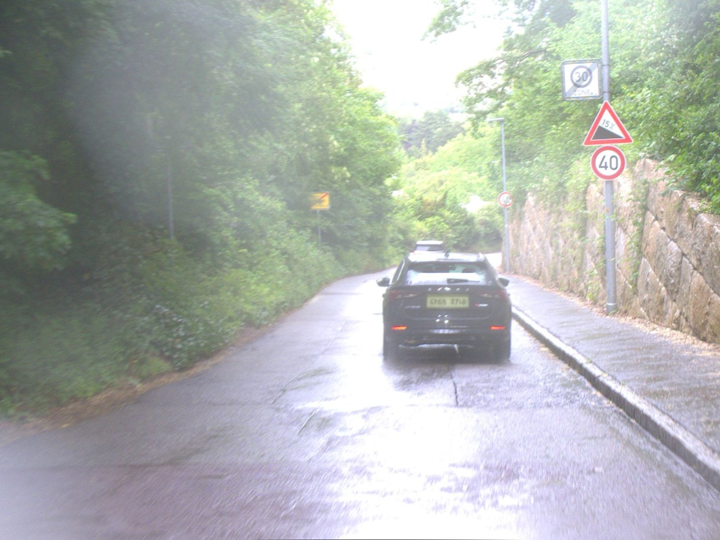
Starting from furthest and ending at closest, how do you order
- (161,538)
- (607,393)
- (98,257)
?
(98,257), (607,393), (161,538)

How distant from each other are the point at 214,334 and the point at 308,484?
10.7m

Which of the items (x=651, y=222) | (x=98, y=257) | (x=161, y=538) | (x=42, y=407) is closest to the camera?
(x=161, y=538)

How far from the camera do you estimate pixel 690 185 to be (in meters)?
22.5

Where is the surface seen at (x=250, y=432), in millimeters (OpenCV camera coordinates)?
(-926, 1359, 13025)

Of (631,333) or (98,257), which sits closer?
(98,257)

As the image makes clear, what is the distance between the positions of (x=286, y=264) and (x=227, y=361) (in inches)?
533

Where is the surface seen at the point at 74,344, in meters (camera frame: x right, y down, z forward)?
(-2.92, 0.76, 15.78)

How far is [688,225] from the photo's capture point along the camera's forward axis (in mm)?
21746

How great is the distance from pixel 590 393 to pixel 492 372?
2.69 meters

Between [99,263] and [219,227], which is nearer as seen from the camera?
[99,263]

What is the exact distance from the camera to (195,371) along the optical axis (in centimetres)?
1900

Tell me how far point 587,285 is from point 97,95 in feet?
64.3

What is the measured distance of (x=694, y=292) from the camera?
20628mm

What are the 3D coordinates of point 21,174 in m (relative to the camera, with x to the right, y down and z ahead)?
(-3.05, -0.86, 13.92)

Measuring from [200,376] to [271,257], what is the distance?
12747 millimetres

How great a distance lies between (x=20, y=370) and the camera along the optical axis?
1376 cm

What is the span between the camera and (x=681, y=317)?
21.8 metres

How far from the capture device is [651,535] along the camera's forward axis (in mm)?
8009

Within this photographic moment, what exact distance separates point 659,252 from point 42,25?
1237 cm

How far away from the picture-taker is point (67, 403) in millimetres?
14665

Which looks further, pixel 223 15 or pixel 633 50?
pixel 633 50

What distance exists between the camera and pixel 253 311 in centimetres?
2686
